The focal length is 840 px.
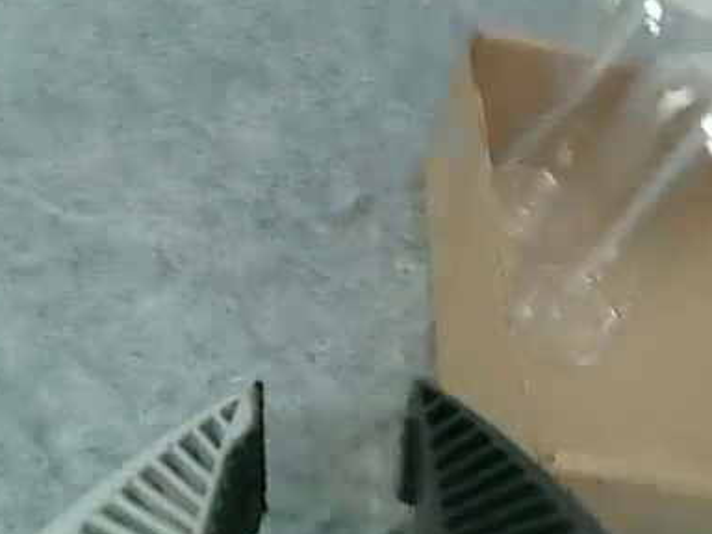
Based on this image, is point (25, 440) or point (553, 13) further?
point (553, 13)

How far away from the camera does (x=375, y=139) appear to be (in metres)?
0.299

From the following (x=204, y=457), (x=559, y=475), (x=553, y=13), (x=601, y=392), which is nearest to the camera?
(x=204, y=457)

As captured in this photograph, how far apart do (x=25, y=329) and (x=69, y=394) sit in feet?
0.074

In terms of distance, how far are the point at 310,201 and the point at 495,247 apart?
0.269 feet

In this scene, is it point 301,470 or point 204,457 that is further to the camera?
point 301,470

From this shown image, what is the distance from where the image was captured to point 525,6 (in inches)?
15.17

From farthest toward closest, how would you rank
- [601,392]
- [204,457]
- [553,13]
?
[553,13] → [601,392] → [204,457]

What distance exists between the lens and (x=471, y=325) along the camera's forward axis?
0.216m

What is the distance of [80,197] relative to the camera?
0.248 metres

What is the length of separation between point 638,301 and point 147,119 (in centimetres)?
17.4

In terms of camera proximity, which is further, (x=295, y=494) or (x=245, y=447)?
(x=295, y=494)

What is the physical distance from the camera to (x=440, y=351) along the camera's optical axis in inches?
9.38

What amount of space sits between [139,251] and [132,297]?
0.017m

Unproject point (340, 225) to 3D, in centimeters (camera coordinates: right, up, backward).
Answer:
(-0.5, 1.3, -26.9)

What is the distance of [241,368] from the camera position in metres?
0.226

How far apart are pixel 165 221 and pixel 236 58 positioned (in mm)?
86

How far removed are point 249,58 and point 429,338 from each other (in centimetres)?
13.1

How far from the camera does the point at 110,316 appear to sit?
8.86 inches

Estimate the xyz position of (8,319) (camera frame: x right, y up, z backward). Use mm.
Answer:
(-90, -14, -217)

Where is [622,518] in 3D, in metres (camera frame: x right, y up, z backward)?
(0.059, -0.056, -0.184)

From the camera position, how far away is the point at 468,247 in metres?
0.230

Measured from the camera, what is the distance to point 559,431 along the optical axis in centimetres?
23.9
